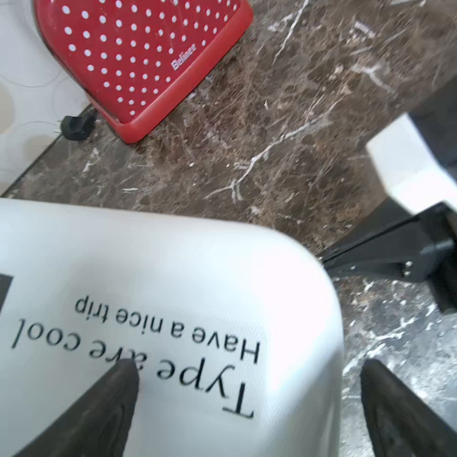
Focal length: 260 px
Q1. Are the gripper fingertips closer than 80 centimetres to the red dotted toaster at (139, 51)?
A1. Yep

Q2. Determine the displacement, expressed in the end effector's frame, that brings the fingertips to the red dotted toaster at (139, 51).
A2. Left 13.9 centimetres, up 12.8 centimetres, forward 32.0 centimetres

